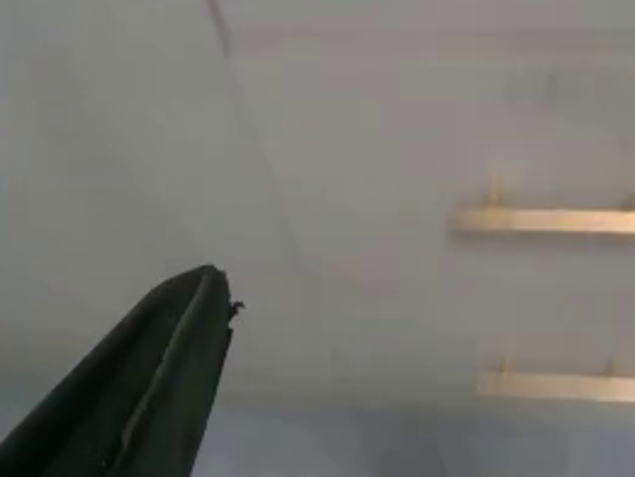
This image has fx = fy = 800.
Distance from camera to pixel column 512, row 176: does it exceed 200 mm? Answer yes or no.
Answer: yes
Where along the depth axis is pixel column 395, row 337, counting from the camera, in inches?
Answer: roughly 29.4 in
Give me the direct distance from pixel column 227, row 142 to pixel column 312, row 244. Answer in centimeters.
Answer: roughly 11.6 cm
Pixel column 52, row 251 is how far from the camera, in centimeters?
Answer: roughly 75.2 cm
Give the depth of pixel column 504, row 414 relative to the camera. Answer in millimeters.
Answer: roughly 851 mm
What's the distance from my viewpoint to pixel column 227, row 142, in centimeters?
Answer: roughly 58.2 cm
